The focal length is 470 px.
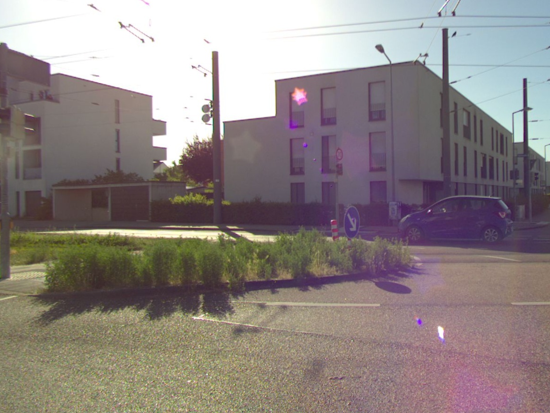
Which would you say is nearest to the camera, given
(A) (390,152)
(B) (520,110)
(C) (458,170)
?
(A) (390,152)

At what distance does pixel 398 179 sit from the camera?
26386 mm

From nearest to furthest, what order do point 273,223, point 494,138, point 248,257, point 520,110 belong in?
point 248,257, point 273,223, point 520,110, point 494,138

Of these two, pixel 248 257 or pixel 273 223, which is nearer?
pixel 248 257

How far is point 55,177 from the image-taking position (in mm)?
43662

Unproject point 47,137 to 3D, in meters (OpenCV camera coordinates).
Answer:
(-19.35, -5.85, 42.98)

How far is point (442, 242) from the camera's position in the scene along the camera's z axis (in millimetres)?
14110

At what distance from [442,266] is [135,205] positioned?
25.9 metres

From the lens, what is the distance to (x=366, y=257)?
837cm

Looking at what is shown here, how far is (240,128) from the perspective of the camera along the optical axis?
32.2 meters

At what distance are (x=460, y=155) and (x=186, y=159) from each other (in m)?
22.1

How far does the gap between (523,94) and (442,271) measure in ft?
106

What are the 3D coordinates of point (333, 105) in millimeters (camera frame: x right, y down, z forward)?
(3669, -6099, 28743)

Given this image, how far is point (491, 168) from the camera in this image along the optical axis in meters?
45.3

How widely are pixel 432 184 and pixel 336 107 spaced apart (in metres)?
9.53

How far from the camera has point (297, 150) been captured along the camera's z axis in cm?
3014

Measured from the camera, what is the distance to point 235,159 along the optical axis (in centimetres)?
3247

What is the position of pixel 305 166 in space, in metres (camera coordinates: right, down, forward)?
(2.02, -2.48, 29.58)

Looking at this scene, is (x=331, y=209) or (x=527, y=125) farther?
(x=527, y=125)

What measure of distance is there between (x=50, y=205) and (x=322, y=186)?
908 inches

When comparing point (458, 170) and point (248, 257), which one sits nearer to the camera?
point (248, 257)

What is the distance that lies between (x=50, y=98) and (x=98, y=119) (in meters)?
4.43

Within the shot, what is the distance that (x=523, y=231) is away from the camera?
12.9 meters
